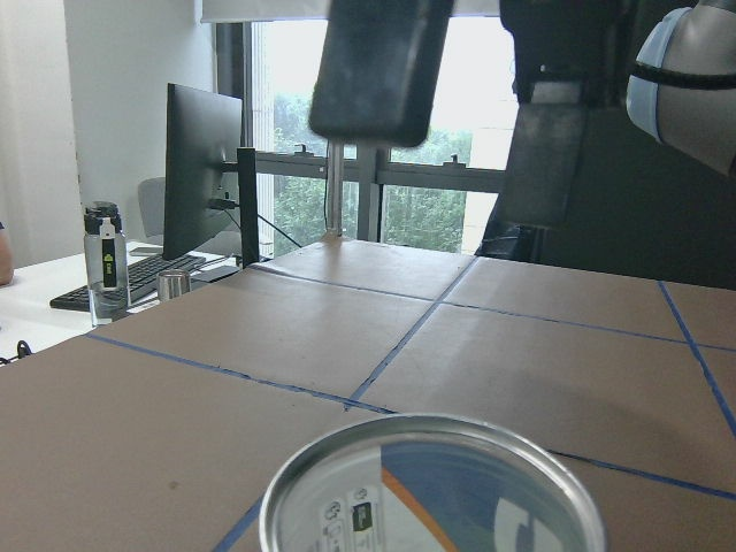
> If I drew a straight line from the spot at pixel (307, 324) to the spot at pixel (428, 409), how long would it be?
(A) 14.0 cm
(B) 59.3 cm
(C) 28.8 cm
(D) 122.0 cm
C
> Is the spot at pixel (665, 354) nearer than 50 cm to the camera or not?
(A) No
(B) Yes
A
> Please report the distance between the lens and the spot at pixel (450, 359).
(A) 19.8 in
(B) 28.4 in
B
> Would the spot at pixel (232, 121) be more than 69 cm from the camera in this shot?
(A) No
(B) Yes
B
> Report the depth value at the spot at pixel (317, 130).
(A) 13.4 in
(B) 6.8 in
B
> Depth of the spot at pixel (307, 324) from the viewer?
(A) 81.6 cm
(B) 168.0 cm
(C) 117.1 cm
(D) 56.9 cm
A
